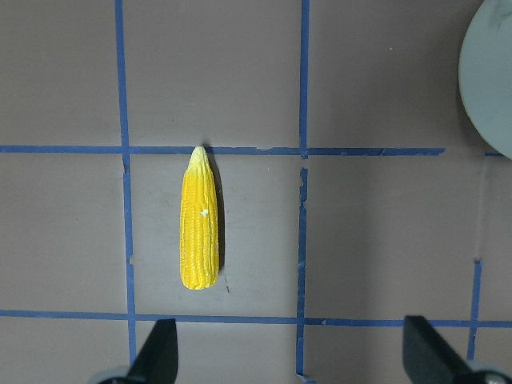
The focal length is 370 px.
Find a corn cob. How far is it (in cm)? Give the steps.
Pixel: (198, 215)
Opposite edges: (199, 146), (199, 289)
Span in the image = 289 - 146 = 143 px
Actual span ≈ 18.7 cm
Distance from the camera = focal length * actual span / span in the image = 370 * 18.7 / 143 = 48.4 cm
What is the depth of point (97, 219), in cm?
51.3
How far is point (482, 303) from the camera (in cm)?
51.0
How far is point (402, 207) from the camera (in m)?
0.495
